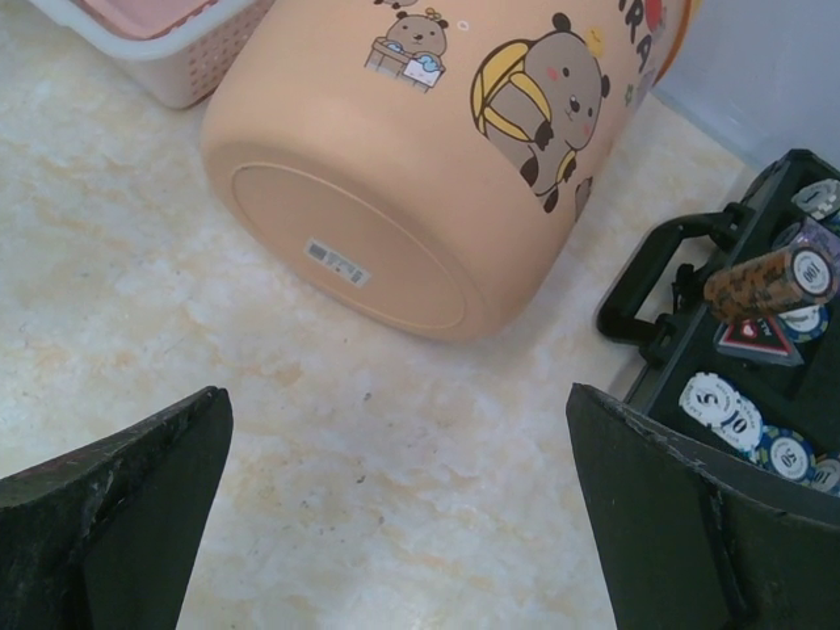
The lateral offset of the container at pixel <415, 125> from the gripper fingertips is 5 millimeters to the right.
The fingertips would draw even with the container at pixel <415, 125> after a forward move of 132 millimeters.
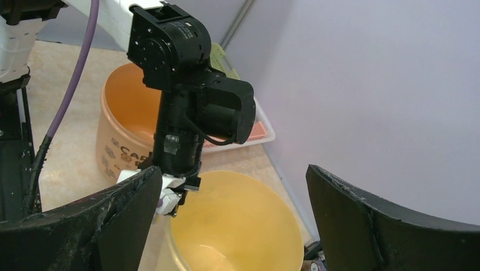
The lateral offset of the container at pixel <232, 232> from the gripper fingertips is 13 millimeters to the left.
The fingertips would draw even with the container at pixel <232, 232> after a forward move of 110 millimeters.
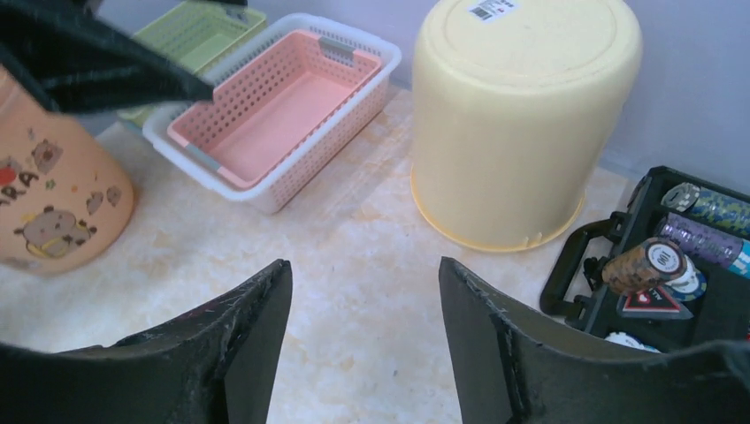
The lateral offset of the basket at pixel <277, 187> from the gripper fingertips is 129 millimeters to the left.
The fingertips would draw even with the basket at pixel <277, 187> after a forward move of 285 millimeters.
